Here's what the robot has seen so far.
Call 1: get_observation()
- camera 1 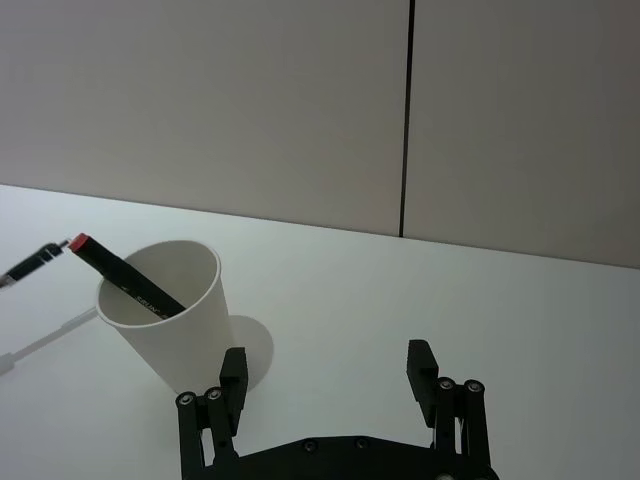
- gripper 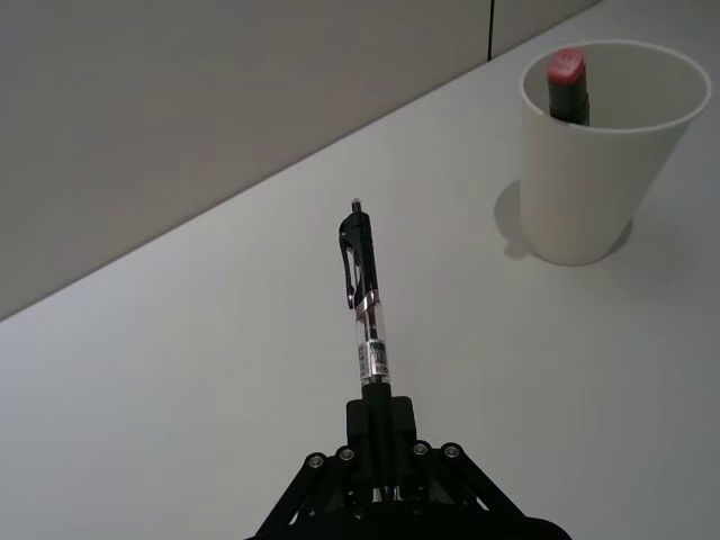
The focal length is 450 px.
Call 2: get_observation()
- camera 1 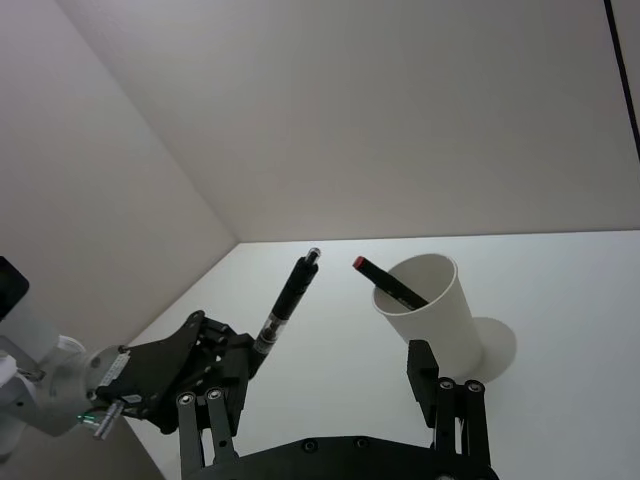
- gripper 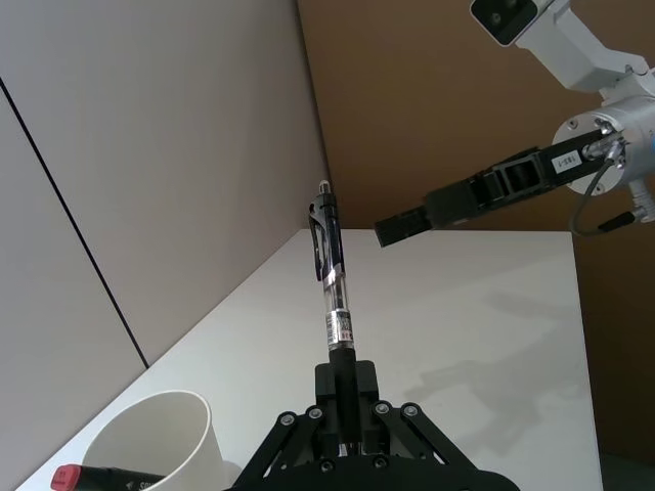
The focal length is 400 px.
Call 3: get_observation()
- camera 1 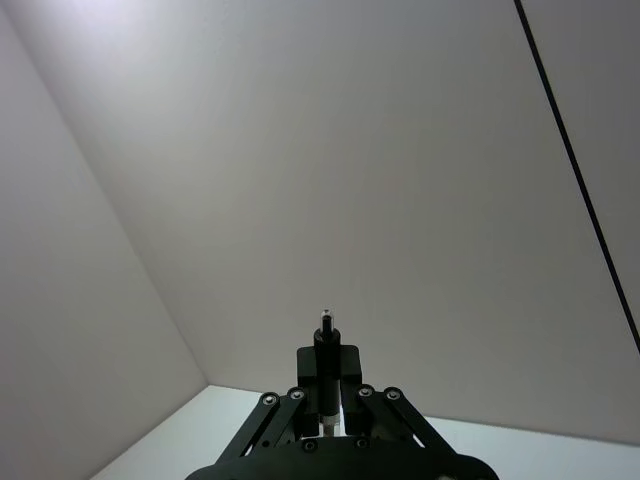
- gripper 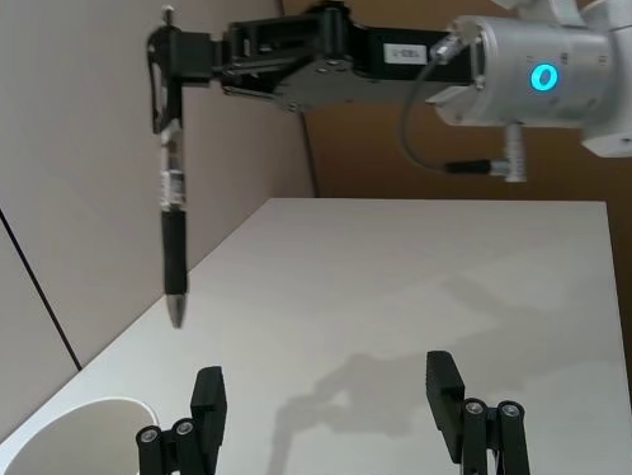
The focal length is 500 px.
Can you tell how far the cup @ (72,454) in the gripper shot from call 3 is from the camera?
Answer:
About 315 mm from the camera.
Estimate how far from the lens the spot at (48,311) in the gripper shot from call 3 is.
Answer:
It's roughly 505 mm from the lens.
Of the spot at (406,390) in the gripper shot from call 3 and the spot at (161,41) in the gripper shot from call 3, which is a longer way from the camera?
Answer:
I'd go with the spot at (406,390) in the gripper shot from call 3.
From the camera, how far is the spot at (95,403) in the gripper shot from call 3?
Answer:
315 mm or so.
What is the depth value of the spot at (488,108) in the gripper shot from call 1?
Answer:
Maybe 409 mm.
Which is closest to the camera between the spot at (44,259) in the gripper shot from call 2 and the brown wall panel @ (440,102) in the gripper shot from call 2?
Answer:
Should be the spot at (44,259) in the gripper shot from call 2.
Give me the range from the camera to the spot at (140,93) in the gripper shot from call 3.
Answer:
590 mm, roughly.
